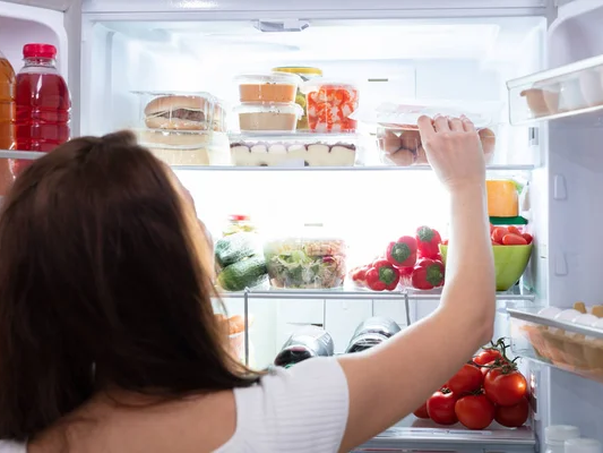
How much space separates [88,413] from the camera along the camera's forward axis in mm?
1064

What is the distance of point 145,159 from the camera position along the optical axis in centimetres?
105

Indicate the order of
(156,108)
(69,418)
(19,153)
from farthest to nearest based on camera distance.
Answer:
(156,108)
(19,153)
(69,418)

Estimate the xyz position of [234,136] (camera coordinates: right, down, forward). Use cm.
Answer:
(-18, -24, 225)

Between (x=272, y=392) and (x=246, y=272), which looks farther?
(x=246, y=272)

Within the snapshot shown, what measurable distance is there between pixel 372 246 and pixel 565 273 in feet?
2.31

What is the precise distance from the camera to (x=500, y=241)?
7.11 feet

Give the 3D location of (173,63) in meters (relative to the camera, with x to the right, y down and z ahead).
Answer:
(-0.39, -0.50, 2.59)

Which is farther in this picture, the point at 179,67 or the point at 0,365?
the point at 179,67

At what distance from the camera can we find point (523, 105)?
5.89ft

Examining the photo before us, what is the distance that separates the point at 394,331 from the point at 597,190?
673mm

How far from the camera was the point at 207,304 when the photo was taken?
109 cm

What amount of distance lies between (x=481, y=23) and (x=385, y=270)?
67cm

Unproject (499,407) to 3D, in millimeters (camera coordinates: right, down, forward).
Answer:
(508, 463, 2179)

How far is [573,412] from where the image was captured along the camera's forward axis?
6.62ft

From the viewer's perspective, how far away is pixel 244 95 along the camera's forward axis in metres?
2.25

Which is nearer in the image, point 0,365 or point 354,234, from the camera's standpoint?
point 0,365

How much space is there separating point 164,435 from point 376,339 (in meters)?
1.25

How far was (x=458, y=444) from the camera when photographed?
2.11 metres

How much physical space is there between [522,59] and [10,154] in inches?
53.9

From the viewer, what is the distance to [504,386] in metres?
2.11

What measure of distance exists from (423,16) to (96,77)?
84 cm

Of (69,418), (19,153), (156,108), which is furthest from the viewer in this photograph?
(156,108)
